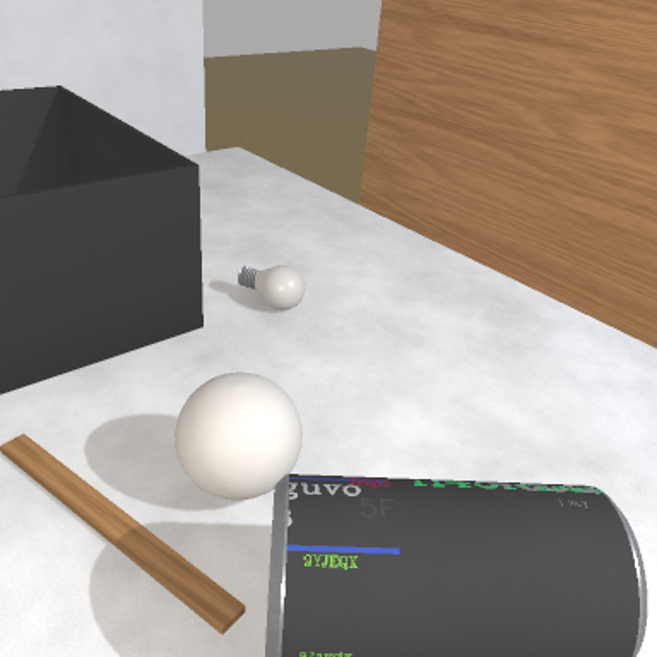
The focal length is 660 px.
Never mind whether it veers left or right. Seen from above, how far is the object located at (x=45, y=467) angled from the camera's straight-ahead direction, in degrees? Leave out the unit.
56
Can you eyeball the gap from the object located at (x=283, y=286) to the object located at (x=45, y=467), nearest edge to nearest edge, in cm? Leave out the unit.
17.1
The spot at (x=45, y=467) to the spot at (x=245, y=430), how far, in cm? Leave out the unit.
10.5
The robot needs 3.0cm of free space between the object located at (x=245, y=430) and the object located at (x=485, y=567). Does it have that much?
no
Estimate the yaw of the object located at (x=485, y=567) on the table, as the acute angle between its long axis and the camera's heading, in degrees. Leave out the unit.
86
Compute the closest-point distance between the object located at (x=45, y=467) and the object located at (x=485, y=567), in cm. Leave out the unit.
0.9
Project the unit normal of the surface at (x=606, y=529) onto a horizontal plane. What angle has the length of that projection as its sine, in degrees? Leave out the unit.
9
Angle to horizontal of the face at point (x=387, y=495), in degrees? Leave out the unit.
12
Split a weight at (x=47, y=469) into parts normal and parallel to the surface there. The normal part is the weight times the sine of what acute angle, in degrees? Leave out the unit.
89
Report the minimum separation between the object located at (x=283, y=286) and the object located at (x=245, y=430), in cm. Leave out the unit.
12.1
